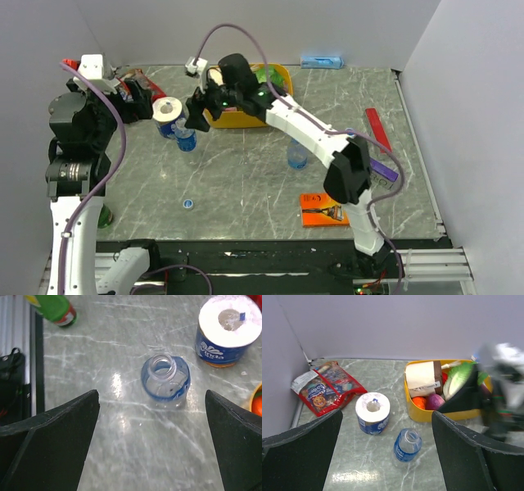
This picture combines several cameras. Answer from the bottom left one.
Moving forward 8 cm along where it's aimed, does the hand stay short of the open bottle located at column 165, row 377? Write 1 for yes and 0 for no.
0

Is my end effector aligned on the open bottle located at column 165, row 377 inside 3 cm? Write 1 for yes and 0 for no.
0

